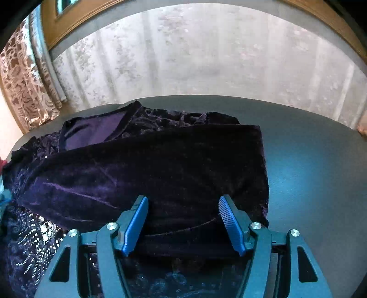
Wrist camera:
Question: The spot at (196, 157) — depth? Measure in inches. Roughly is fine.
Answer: 5 in

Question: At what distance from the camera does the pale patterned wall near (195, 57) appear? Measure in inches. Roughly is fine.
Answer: 11 in

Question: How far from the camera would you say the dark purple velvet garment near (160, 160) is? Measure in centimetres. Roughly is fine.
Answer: 12 cm

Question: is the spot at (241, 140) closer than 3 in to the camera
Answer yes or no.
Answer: no

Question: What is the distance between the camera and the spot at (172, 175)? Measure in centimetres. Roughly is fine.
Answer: 12 cm

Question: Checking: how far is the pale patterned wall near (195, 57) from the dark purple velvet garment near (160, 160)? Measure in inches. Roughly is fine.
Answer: 12 in

